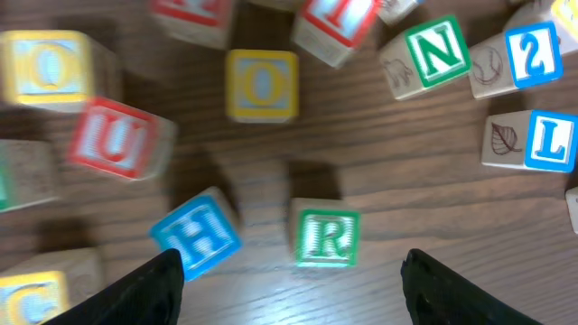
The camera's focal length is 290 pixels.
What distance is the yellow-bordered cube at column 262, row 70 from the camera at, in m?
0.132 metres

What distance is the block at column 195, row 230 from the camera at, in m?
0.131 metres

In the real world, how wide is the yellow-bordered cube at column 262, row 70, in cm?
3.1 centimetres

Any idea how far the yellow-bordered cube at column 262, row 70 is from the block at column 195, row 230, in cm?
7.8 centimetres

